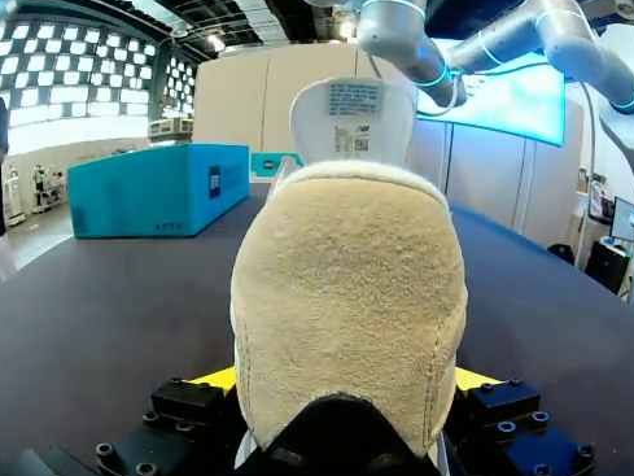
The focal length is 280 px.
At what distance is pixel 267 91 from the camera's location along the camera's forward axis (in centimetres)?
217.1

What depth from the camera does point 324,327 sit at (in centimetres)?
6.3

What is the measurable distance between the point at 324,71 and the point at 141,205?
2.135 meters

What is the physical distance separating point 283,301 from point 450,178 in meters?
2.318

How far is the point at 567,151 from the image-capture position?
69.31 inches

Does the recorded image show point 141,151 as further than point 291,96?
No

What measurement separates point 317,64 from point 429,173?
1.330m

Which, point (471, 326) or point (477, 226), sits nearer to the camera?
point (471, 326)

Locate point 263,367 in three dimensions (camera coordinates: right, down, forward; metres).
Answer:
(-0.015, 0.033, 0.065)

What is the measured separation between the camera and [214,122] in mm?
2374

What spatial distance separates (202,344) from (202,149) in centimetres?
32.6

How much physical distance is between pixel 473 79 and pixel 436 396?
199.4cm

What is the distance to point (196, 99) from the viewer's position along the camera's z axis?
2320 mm

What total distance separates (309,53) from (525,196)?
7.597ft

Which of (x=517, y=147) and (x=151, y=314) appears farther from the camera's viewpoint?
(x=517, y=147)

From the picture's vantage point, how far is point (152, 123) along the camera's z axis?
3583 millimetres

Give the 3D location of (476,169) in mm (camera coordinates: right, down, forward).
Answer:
(1320, -612, 1984)

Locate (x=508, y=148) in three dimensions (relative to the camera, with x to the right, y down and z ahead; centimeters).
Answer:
(164.0, -83.5, 188.2)

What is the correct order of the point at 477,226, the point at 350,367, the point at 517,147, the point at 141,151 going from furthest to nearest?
the point at 517,147 > the point at 477,226 > the point at 141,151 > the point at 350,367

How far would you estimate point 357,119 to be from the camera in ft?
0.489

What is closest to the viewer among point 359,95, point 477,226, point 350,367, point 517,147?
point 350,367

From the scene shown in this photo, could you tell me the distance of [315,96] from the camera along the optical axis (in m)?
0.145

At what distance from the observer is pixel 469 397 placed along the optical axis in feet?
0.227
